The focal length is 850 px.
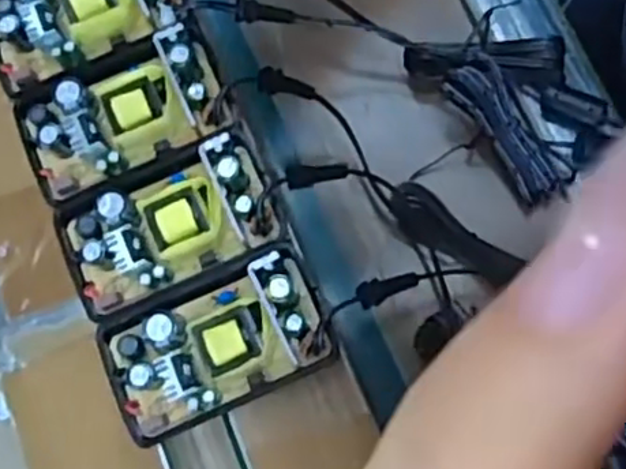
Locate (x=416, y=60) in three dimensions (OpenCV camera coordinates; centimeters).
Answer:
(4.6, -7.7, 37.1)

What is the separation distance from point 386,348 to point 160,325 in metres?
0.107

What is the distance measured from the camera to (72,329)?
33.4 cm

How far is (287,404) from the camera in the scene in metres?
0.323

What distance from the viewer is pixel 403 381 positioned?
35.8 cm

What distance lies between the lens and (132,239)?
0.313 meters

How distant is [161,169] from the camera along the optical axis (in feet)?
1.091

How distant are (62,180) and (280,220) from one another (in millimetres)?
87

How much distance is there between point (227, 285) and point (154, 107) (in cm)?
7.5

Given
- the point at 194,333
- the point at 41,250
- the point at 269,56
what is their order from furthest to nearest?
1. the point at 269,56
2. the point at 41,250
3. the point at 194,333

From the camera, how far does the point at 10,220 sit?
344 millimetres

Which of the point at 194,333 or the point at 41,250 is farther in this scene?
the point at 41,250

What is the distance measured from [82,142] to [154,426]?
10.8cm

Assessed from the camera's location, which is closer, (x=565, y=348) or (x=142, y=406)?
(x=565, y=348)

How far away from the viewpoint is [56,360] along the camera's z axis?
33.3 cm

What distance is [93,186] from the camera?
0.331 m

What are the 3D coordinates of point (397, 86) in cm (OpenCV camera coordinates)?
(4.1, -7.2, 40.4)

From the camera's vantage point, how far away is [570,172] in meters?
0.357

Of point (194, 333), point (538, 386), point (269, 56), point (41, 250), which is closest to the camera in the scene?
point (538, 386)

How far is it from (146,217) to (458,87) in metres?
0.136

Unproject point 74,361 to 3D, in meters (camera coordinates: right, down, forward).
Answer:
(-0.092, 0.049, 0.334)

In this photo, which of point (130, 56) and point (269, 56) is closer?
point (130, 56)

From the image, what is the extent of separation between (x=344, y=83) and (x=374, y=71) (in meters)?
0.016
